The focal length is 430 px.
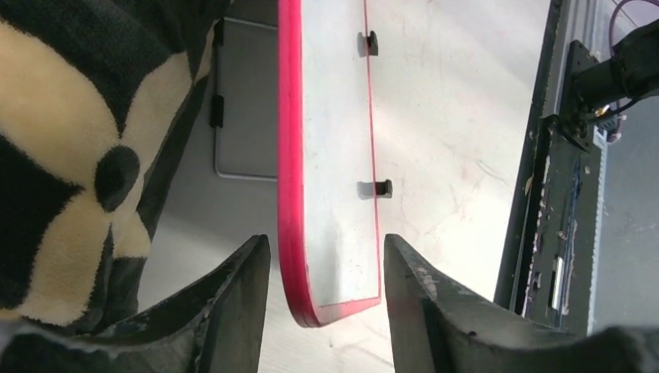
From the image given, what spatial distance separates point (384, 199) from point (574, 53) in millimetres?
477

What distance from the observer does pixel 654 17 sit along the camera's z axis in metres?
0.835

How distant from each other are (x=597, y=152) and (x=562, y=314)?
28.0 cm

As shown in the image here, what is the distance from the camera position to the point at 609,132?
2.257 ft

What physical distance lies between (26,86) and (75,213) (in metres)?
0.054

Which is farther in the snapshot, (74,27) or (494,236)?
(494,236)

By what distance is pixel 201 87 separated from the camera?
333 mm

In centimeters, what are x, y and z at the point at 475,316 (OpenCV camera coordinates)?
(2.7, 2.4, 7.9)

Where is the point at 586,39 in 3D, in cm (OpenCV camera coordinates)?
(44.4, -25.5, 73.5)

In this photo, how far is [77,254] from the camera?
18.6 cm

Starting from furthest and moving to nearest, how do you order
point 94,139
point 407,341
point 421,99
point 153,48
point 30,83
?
point 421,99 > point 153,48 > point 94,139 > point 30,83 > point 407,341

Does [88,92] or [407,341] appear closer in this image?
[407,341]

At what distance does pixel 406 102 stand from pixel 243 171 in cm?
21.4

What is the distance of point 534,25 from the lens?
667mm

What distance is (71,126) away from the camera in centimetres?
17.4

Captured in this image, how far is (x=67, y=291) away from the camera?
185 mm

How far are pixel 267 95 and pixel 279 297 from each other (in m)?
0.178

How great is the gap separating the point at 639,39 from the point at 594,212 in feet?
0.785

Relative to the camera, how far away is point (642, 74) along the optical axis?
56.2cm

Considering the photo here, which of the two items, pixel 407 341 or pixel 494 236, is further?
pixel 494 236

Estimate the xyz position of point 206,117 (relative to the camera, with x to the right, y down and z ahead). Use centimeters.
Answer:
(-10.2, -5.7, 35.8)

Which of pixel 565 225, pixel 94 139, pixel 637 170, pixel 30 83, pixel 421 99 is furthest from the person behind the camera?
pixel 637 170

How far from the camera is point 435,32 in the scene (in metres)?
0.536
